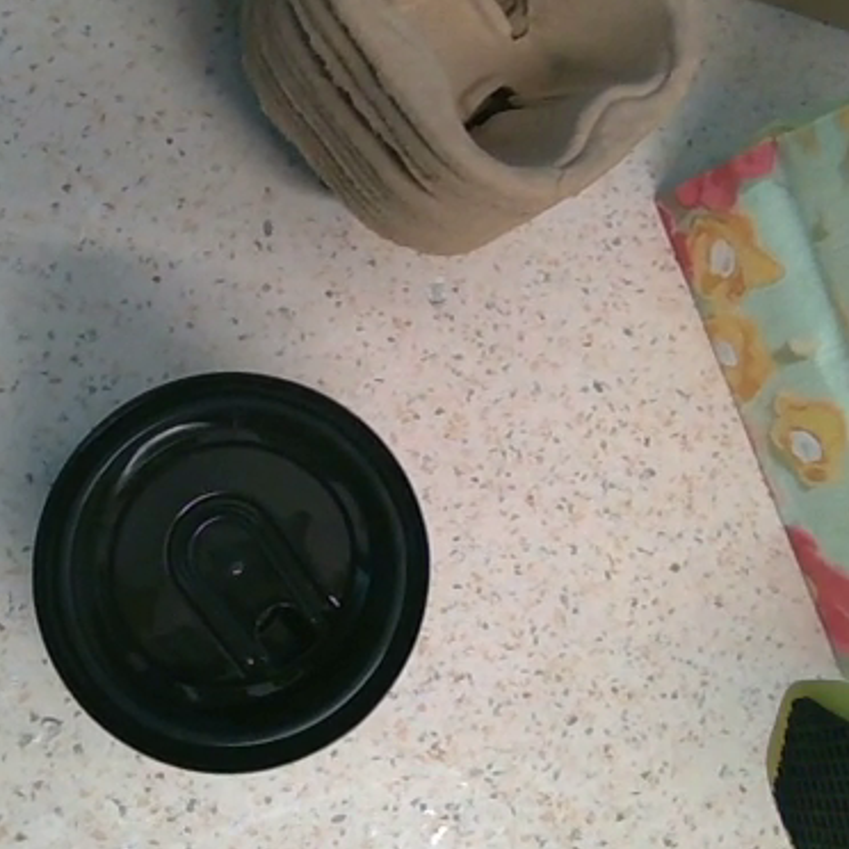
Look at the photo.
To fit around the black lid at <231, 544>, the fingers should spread 0.092 metres.
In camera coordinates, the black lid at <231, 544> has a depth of 0.222 metres.
